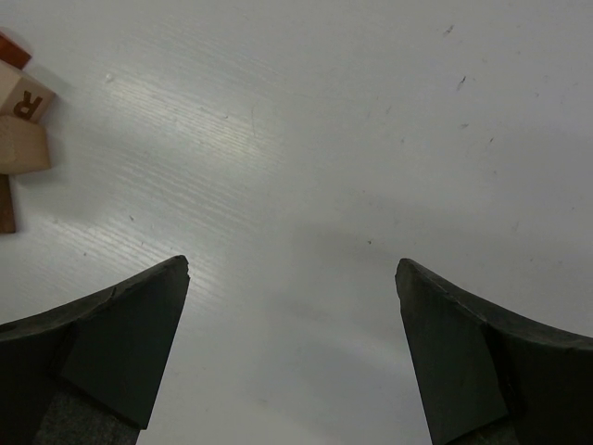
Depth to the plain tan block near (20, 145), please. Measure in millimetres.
230 millimetres
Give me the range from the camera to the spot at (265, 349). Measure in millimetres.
246 millimetres
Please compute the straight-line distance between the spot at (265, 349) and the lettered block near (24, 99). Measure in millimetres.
228 millimetres
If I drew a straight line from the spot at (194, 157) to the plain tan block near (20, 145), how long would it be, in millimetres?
108 millimetres
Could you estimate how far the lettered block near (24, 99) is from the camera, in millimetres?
235 millimetres
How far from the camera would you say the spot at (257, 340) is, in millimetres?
246 millimetres
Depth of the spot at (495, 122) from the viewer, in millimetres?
239 millimetres
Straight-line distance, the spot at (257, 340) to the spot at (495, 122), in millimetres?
215 millimetres
